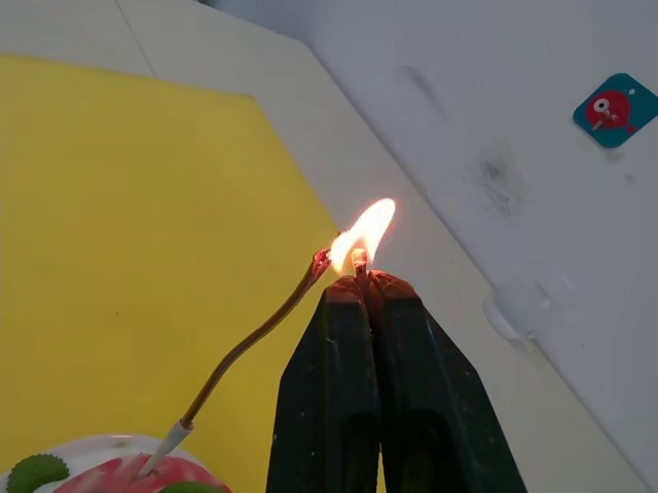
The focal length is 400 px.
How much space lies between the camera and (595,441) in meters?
0.503

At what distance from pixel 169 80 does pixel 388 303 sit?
17.88 inches

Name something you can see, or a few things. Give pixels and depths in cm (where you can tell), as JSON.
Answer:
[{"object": "burning match", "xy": [360, 260], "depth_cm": 10.4}, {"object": "candle", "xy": [257, 333]}]

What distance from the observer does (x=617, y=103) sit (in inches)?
19.05

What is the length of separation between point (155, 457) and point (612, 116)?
584 mm

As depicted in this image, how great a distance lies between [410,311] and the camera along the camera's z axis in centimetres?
7.5

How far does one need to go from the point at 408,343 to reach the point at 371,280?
0.025 metres

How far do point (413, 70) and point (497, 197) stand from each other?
0.836 feet

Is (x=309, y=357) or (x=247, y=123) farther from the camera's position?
(x=247, y=123)

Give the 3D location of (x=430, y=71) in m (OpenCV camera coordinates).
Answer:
(0.161, -0.280, 0.643)

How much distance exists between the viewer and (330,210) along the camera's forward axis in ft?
1.513

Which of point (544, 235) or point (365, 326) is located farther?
point (544, 235)

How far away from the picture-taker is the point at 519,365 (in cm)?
50.4

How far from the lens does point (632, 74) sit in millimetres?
471

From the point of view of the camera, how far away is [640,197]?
1.570 feet

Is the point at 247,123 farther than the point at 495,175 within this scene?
No

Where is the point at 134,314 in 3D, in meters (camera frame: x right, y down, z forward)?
(-0.120, 0.042, 0.244)

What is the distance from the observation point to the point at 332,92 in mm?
722
